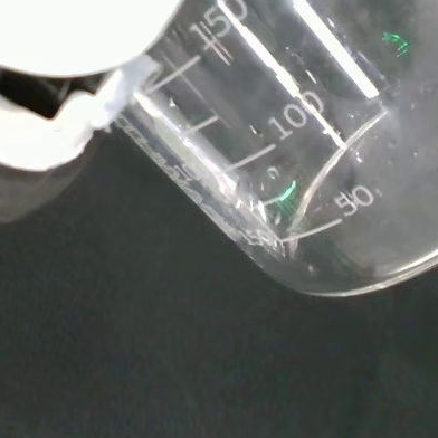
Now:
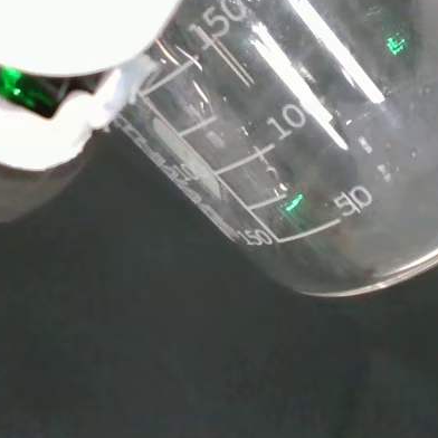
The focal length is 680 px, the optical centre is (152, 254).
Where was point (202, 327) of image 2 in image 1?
[192, 329]
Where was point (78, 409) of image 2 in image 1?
[59, 415]
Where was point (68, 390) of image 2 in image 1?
[48, 395]
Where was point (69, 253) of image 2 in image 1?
[51, 249]
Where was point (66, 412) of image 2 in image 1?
[45, 419]
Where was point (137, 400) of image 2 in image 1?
[122, 405]
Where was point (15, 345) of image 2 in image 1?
out of view
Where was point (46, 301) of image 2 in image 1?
[25, 300]
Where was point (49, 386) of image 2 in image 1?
[28, 390]
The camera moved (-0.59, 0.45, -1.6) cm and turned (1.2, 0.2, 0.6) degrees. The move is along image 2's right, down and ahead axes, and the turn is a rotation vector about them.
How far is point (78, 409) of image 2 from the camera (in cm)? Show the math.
Match in image 1: (59, 415)
Lens distortion: small
Without the rotation = (59, 415) rotated by (-1.2, -0.2, -0.6) degrees = (58, 431)
Disparity in y = 431 - 409 = 22 px
Pixels from centre = 431 - 254 = 177 px
Depth = (focal length * move down - pixels from centre * move ahead) / disparity = (680 * 0.45 - 177 * (-1.6)) / 22 = (306 - (-283.2)) / 22 = 589.2 / 22 = 26.8 cm
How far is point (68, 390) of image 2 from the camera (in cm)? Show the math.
Match in image 1: (48, 395)
Lens distortion: small
Without the rotation = (48, 395) rotated by (-1.2, -0.2, -0.6) degrees = (47, 411)
Disparity in x = 47 - 68 = -21 px
Pixels from centre = 47 - 152 = -105 px
Depth = (focal length * move right - pixels from centre * move ahead) / disparity = (680 * (-0.59) - (-105) * (-1.6)) / (-21) = (-401.2 - 168) / (-21) = -569.2 / (-21) = 27.1 cm
